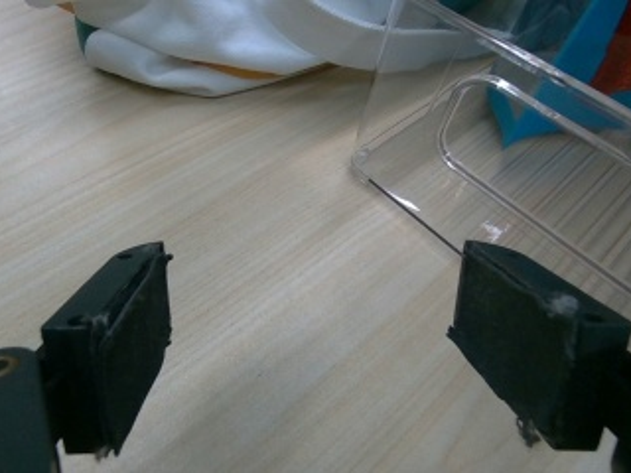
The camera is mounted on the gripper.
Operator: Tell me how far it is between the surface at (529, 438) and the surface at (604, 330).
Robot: About 8.9 cm.
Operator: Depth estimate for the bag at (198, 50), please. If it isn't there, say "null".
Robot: About 18.5 cm.
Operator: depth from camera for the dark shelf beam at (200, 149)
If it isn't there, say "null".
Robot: null
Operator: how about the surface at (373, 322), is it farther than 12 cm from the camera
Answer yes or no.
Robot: Yes.
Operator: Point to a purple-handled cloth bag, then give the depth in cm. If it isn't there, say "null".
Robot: null
